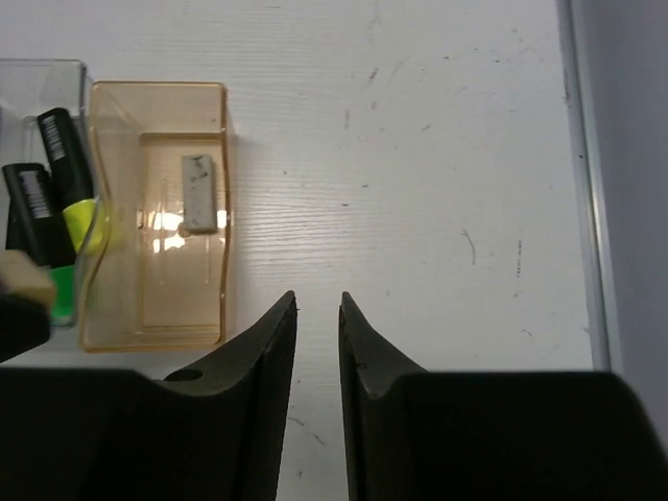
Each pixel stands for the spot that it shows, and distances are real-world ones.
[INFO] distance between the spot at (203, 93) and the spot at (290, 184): 0.088 meters
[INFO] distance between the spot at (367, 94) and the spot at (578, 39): 0.200 meters
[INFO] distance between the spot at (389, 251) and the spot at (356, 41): 0.173 meters
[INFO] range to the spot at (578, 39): 0.355 meters
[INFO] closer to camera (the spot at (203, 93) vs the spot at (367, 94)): the spot at (203, 93)
